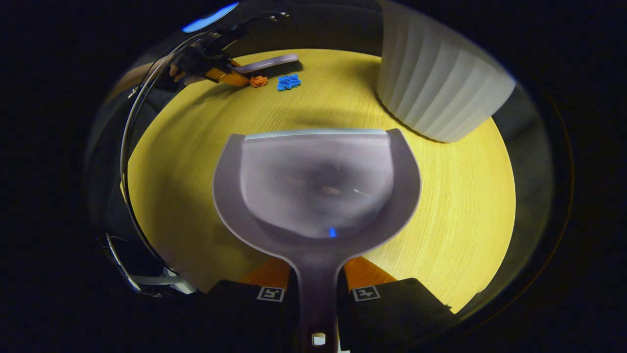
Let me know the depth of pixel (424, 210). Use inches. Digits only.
5.4
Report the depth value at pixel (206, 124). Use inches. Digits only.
8.7
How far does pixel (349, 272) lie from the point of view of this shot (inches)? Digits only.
3.5
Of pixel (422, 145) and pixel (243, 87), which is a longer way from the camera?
pixel (243, 87)
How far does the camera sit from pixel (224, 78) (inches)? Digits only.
7.3
